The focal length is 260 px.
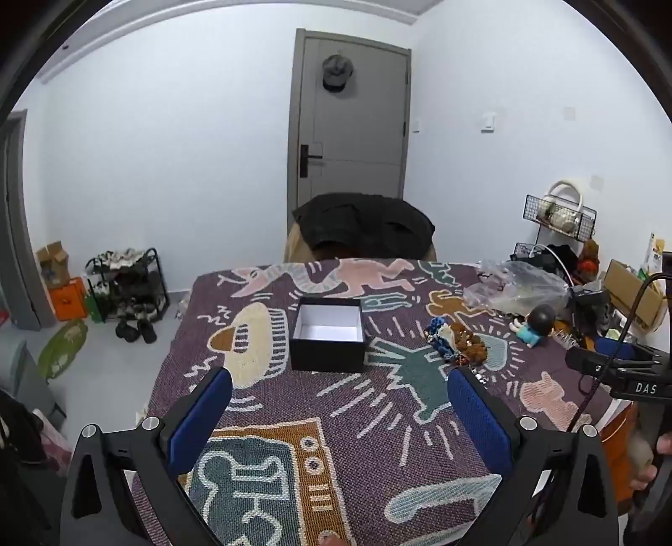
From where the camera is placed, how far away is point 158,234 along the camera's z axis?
1524mm

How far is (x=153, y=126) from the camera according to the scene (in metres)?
1.145

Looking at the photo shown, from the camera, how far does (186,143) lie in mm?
1301

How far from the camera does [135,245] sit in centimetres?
148.9

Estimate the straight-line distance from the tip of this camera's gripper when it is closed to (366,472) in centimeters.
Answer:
19.0

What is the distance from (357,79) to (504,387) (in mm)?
1959

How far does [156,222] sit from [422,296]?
5.995 ft

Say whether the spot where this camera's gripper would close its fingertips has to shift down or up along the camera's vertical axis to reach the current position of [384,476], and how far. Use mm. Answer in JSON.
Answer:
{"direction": "down", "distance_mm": 164}

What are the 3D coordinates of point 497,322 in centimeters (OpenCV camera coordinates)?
(35.3, 6.7, 49.5)

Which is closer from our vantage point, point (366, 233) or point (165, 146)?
point (366, 233)

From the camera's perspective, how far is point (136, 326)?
1.430 m

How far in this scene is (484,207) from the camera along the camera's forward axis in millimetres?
1110

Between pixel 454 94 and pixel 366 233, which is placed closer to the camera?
pixel 366 233

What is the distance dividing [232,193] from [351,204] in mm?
1130

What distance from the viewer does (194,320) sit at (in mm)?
442

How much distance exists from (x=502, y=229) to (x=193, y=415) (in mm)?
1302

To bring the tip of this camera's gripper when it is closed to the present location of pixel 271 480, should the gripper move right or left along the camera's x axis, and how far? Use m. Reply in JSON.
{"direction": "left", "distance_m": 0.069}

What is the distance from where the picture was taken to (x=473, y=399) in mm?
86

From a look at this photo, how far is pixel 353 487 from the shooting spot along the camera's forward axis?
8.37 inches

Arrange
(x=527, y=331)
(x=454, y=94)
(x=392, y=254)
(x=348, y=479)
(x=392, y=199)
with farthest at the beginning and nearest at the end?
1. (x=454, y=94)
2. (x=392, y=199)
3. (x=392, y=254)
4. (x=527, y=331)
5. (x=348, y=479)

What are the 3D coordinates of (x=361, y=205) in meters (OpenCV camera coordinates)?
(0.082, -0.300, 0.854)

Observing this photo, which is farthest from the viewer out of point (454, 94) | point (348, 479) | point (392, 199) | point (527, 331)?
point (454, 94)

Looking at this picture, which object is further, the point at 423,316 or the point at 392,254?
the point at 392,254

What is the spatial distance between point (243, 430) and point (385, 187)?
75.56 inches

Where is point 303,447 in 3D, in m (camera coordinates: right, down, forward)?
(-0.038, 0.175, 0.252)

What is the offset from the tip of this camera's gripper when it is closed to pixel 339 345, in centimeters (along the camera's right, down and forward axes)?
(0.3, 3.7, 21.1)

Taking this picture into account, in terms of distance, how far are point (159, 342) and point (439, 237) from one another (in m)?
1.946
